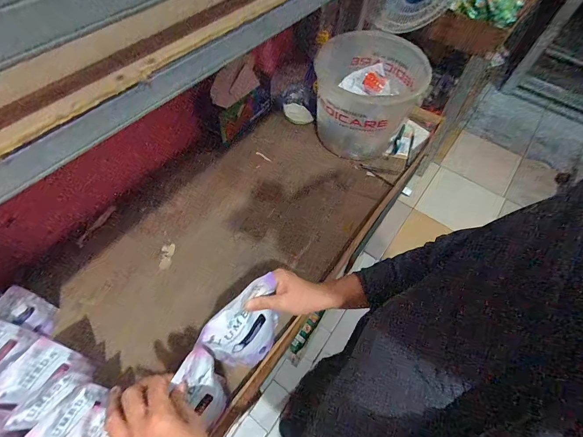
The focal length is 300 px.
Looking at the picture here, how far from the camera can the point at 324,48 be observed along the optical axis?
2.556ft

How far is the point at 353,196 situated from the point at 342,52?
0.382 meters

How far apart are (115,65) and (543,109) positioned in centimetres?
266.5

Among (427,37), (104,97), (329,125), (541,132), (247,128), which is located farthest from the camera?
(541,132)

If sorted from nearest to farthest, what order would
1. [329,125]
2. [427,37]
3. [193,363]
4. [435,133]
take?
[193,363] < [329,125] < [435,133] < [427,37]

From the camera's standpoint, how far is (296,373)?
1.200 meters

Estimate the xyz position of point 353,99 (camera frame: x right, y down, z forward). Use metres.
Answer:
(0.131, -0.253, 0.636)

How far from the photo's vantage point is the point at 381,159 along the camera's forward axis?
0.802 metres

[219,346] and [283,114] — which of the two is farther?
[283,114]

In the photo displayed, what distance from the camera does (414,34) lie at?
43.55 inches

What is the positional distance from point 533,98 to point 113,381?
9.596ft

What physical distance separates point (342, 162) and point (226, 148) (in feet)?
1.006

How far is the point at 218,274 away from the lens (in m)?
0.643

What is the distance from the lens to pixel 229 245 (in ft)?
2.180

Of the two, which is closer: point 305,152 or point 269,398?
point 305,152

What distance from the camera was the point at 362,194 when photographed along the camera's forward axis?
76.4 cm

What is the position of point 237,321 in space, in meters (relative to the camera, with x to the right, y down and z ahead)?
(-0.076, 0.146, 0.424)

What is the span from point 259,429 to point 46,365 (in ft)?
3.089

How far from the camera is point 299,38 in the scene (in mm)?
766

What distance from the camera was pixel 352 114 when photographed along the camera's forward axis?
0.665 meters

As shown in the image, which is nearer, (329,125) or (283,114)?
(329,125)

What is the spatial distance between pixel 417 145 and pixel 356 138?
0.236 m

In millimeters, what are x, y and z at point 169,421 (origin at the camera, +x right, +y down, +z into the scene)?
(-119, 197, 291)
